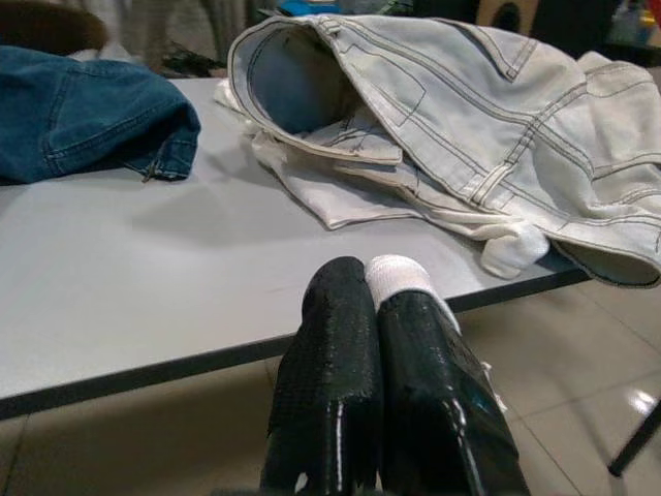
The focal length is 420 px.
> Which is nearer to us in this shot, the point at (489, 128) or the point at (265, 283)? Tell me briefly.
Going with the point at (265, 283).
> How far from the point at (548, 75) is the point at (489, 128)? Tell me briefly.
It comes to 68 mm.
> Not the pixel distance, the real one: how far is the point at (260, 32) from the point at (34, 383)? Tell me briefly.
Approximately 300 mm.
> What's the z-distance of the point at (344, 167) from the camera? Tell me briefly.
It's about 356 mm away.
> Estimate the camera's range to the point at (260, 32). Tell me briefly.
The depth is 352 mm.
> What's the camera depth reading for the point at (34, 383)? Tell me briefly.
It's 211 mm away.
